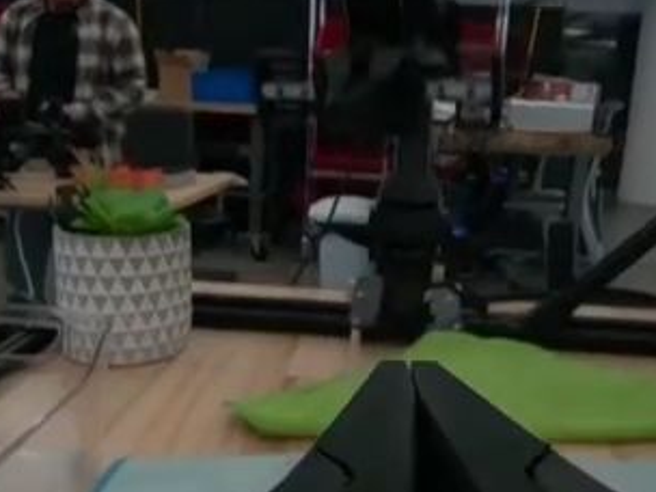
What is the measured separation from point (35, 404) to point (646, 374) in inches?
23.09

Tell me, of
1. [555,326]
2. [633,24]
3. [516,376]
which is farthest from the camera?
[633,24]

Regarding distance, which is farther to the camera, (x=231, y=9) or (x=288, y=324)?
(x=231, y=9)

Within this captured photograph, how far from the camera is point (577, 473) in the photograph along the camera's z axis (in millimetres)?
66

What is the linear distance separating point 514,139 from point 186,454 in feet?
6.648

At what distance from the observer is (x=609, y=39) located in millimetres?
4864

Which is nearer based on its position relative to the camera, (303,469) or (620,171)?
(303,469)

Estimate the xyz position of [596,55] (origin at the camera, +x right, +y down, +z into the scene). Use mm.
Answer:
(1888, -1336, 4884)

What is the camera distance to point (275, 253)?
448.1 cm

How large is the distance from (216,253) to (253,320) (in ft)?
11.754

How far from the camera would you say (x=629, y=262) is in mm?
738

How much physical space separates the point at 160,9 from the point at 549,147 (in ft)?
11.354

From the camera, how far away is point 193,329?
803 mm

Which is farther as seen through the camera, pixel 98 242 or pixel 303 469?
pixel 98 242

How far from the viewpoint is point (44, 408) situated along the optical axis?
1.909 ft

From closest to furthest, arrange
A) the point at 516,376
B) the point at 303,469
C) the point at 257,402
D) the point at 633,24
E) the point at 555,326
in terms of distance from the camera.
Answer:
1. the point at 303,469
2. the point at 257,402
3. the point at 516,376
4. the point at 555,326
5. the point at 633,24

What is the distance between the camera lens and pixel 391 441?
7.5 cm

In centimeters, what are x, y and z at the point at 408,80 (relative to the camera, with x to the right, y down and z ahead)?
(5.9, -11.8, 50.8)

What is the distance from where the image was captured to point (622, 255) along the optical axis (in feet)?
2.430

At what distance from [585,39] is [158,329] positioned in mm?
4875

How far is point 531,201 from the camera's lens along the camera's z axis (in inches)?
133.19

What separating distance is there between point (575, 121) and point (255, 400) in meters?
2.060

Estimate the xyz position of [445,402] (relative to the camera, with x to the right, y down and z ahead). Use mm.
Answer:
(15, 20, 88)
